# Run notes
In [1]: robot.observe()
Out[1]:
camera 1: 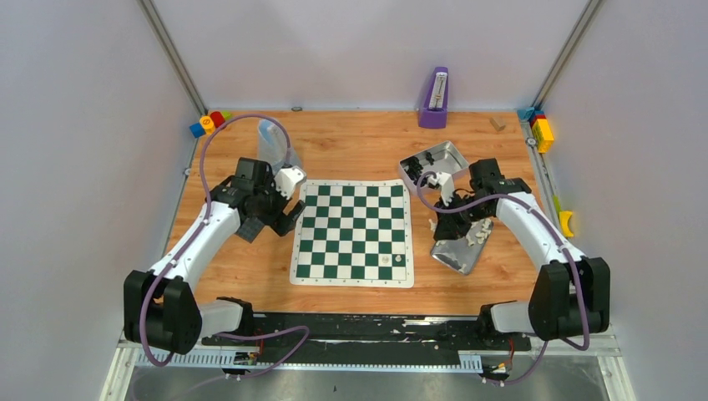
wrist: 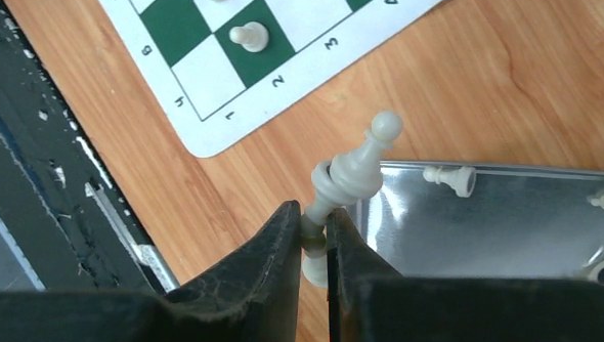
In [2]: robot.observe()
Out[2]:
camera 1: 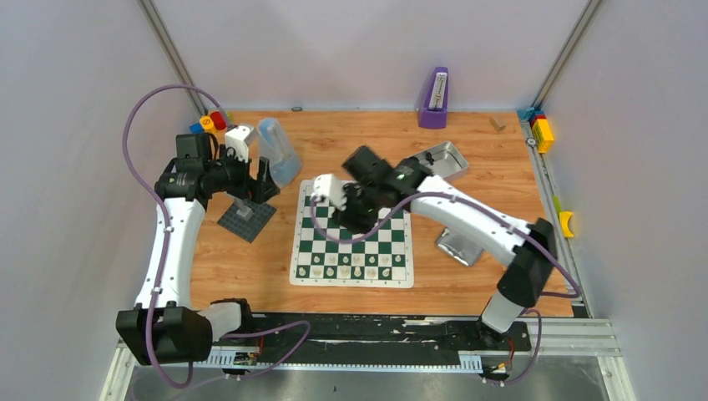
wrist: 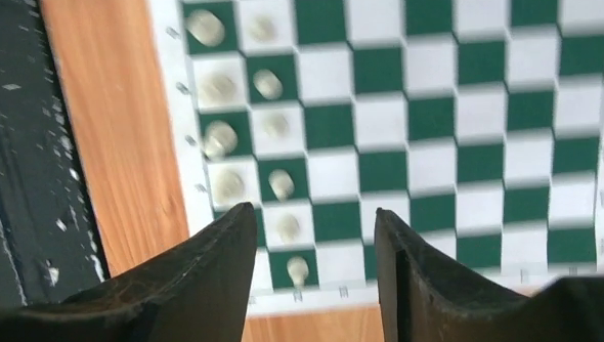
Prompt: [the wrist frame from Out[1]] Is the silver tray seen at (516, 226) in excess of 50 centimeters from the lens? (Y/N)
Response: N

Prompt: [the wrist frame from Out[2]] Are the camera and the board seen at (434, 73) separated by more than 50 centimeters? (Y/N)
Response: N

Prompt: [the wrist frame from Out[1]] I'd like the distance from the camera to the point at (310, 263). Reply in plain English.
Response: Estimated at 15 centimeters.

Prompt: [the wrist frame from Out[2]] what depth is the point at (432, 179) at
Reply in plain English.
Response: I'd say 33 centimeters.

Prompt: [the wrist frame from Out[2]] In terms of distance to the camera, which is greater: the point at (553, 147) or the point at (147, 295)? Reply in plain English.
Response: The point at (553, 147) is the more distant one.

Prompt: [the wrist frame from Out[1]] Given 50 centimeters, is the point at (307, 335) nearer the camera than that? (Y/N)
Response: Y

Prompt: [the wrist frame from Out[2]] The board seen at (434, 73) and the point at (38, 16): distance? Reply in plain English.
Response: Approximately 27 centimeters.

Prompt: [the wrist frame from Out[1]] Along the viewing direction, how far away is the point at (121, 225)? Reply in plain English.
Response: The point at (121, 225) sits about 32 centimeters away.

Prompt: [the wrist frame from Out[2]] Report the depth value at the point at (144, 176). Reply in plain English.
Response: Its depth is about 33 centimeters.

